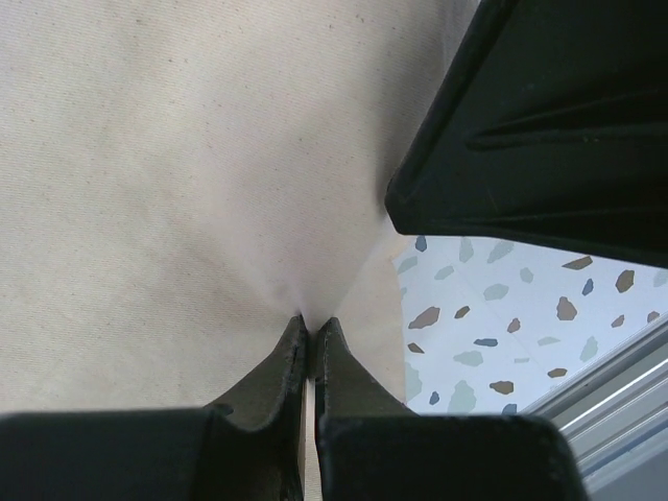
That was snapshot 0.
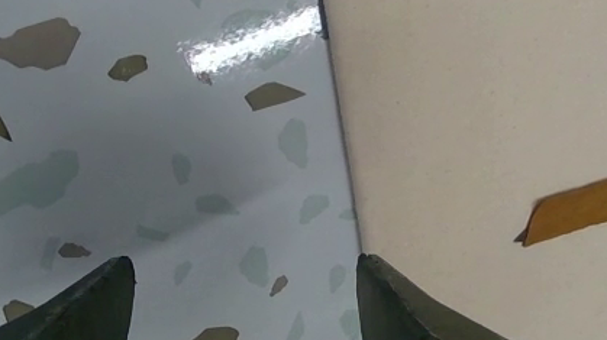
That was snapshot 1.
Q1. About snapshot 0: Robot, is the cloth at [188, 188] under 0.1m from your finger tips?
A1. Yep.

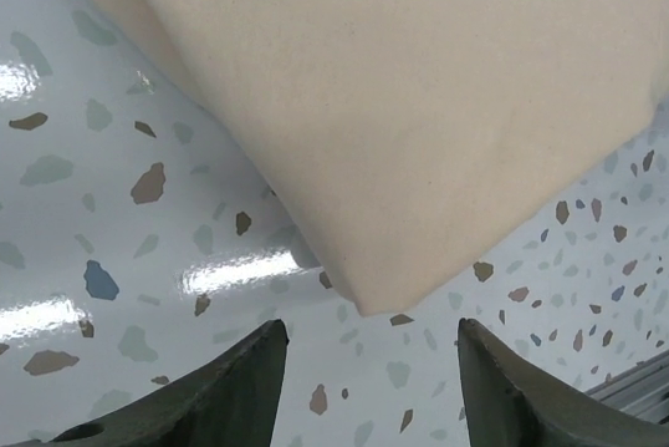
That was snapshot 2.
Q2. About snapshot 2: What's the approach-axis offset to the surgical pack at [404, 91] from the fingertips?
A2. Looks like 0.108m.

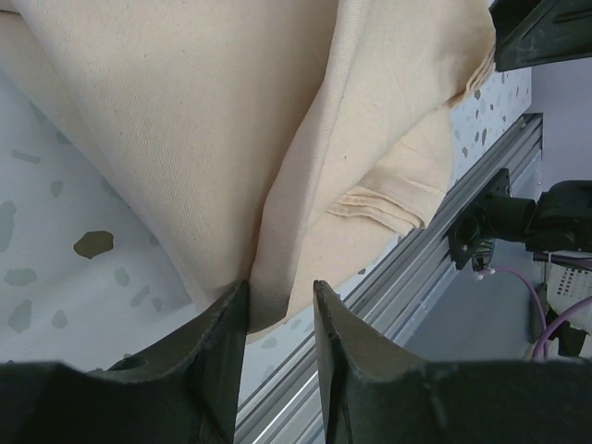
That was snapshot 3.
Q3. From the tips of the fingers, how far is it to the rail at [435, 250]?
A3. 0.366m, roughly.

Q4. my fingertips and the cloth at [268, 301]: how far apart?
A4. Estimated at 0.013m.

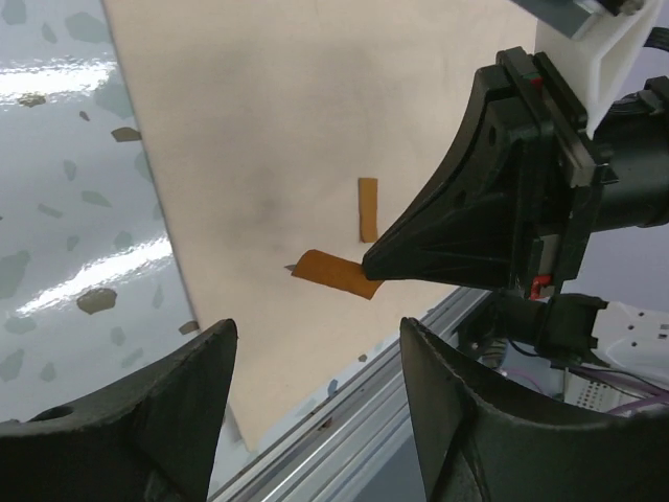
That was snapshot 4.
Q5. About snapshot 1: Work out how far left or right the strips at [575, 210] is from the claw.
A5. For the strips at [575, 210]: 0.137m right.

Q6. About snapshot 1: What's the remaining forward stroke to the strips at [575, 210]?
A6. 0.066m in the pointing direction.

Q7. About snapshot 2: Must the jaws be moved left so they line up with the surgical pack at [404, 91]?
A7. Nope.

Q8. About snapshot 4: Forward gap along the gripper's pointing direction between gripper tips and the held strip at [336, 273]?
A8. Something like 0.070m.

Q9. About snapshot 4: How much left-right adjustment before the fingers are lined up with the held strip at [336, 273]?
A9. 0.006m right or so.

